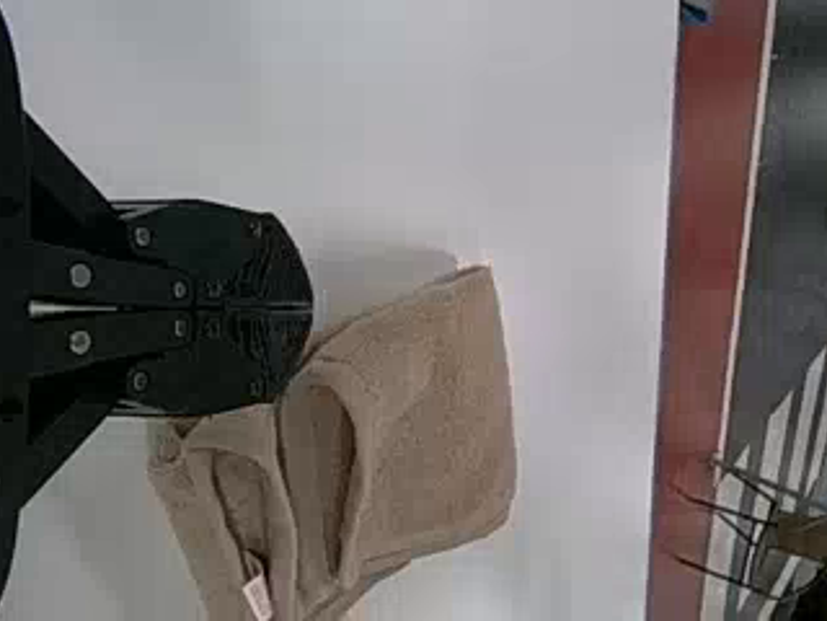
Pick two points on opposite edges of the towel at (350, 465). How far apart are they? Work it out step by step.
True size ≈ 19.5 cm
Endpoints: (179, 542), (510, 394)
Size in pixels = √((510 − 179)² + (542 − 394)²) = 363 px
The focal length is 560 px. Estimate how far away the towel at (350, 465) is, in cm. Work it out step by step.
Distance = focal length × true size ÷ size in pixels = 560 × 19.5 ÷ 363 = 30.1 cm
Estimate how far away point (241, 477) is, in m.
0.270
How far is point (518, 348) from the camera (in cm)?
43.9
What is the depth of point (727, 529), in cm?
415.2
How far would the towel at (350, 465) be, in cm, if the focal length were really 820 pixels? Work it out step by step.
Distance = focal length × true size ÷ size in pixels = 820 × 19.5 ÷ 363 = 44.0 cm
